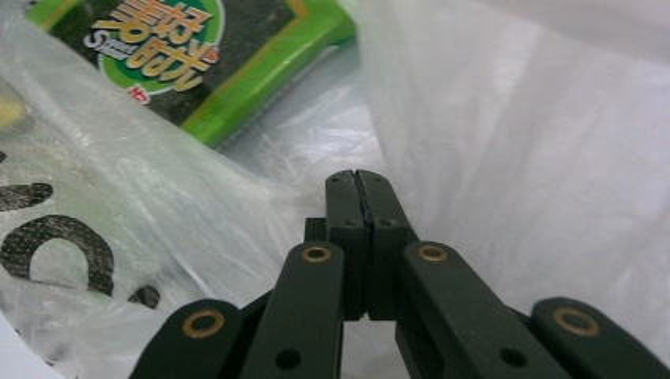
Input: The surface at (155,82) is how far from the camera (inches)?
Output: 4.8
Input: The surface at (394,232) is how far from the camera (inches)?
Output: 3.0
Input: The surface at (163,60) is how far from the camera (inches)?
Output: 4.8
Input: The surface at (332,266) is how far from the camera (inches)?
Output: 2.6
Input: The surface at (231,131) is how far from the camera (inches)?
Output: 4.8
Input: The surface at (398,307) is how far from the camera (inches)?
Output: 3.0
